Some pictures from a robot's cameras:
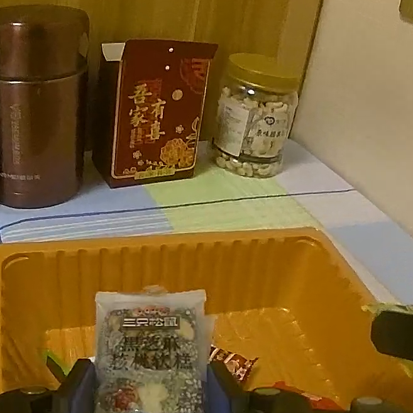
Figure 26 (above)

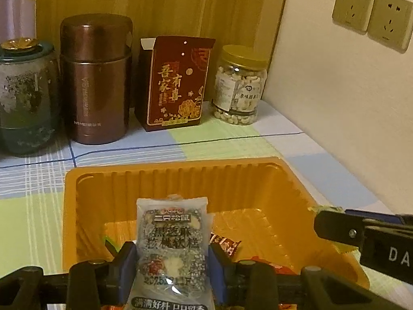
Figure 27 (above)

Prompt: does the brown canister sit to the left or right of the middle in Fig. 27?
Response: left

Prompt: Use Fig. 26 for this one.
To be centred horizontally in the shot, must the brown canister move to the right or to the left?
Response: right

